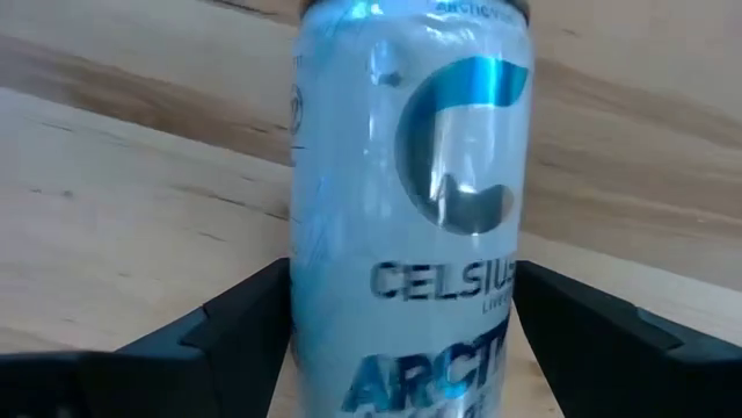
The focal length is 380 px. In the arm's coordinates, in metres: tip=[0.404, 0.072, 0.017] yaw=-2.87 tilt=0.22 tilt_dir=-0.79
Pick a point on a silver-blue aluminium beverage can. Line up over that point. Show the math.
Silver-blue aluminium beverage can: pixel (406, 221)
Spot straight below the gripper: (414, 272)
Gap right in the image ≈ -0.002 m
Gap up in the image ≈ 0.021 m
Image right, in the arm's axes = (cos(yaw), sin(yaw)) = (cos(-2.87), sin(-2.87)) = (-0.963, -0.268)
Image up, in the arm's axes = (-sin(yaw), cos(yaw)) = (0.268, -0.963)
Move = gap right · image right + gap up · image up = -0.002 · (-0.963, -0.268) + 0.021 · (0.268, -0.963) = (0.008, -0.020) m
Target = tip + move = (0.404, 0.072) + (0.008, -0.020) = (0.412, 0.052) m
Length of the move = √(0.008² + (-0.020)²) = 0.022 m
Lined up before moving (within 0.02 m)? 0.022 ≥ 0.02, so no
